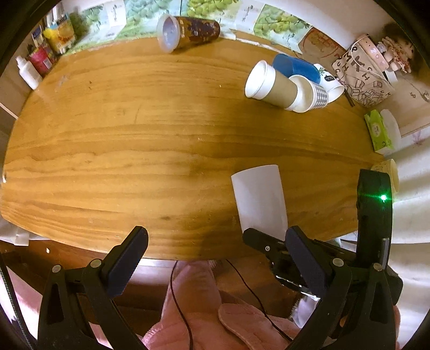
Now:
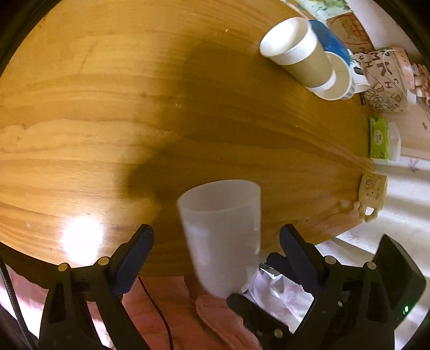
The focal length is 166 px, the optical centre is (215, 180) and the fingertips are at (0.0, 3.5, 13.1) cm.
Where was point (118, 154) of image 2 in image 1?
[166, 169]
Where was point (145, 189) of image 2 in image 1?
[186, 190]
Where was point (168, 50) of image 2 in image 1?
[187, 106]
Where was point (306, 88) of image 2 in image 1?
[284, 109]
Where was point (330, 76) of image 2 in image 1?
[296, 94]
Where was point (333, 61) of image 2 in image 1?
[297, 81]
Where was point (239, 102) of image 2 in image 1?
[238, 131]
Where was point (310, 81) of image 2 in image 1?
[283, 104]
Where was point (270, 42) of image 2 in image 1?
[250, 86]
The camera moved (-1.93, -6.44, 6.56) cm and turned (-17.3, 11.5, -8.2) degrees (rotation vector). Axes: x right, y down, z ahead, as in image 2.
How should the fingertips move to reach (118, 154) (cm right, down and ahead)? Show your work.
Same point in image 1: (166, 169)
Lens distortion: significant, but it mostly cancels in the depth
Without the rotation = (166, 169) rotated by (17.3, -11.5, 8.2) degrees = (127, 101)
Parallax in y = 101 - 154 = -53 px
Pixels from centre = 101 - 180 = -79 px
Depth = (focal length * move down - pixels from centre * move ahead) / parallax = (166 * (-6.44) - (-79) * 6.56) / (-53) = (-1069.04 - (-518.24)) / (-53) = -550.8 / (-53) = 10.4 cm
Right of the camera ≈ -7.0 cm
Down from the camera ≈ -1.9 cm
Offset = (right, down, depth) - fingertips = (-7.0, -1.9, 10.4) - (0.0, 3.5, 13.1) = (-7.0, -5.4, -2.7) cm
Between the fingers? no
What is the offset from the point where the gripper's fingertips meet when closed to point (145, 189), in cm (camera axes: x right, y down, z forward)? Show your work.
Same point in image 1: (186, 190)
Lens distortion: small
Without the rotation = (186, 190) rotated by (17.3, -11.5, 8.2) degrees = (151, 131)
Parallax in y = 131 - 189 = -58 px
Pixels from centre = 131 - 180 = -49 px
Depth = (focal length * move down - pixels from centre * move ahead) / parallax = (166 * (-6.44) - (-49) * 6.56) / (-58) = (-1069.04 - (-321.44)) / (-58) = -747.6 / (-58) = 12.9 cm
Right of the camera ≈ -5.8 cm
Down from the camera ≈ 0.8 cm
Offset = (right, down, depth) - fingertips = (-5.8, 0.8, 12.9) - (0.0, 3.5, 13.1) = (-5.8, -2.7, -0.2) cm
Between the fingers? no
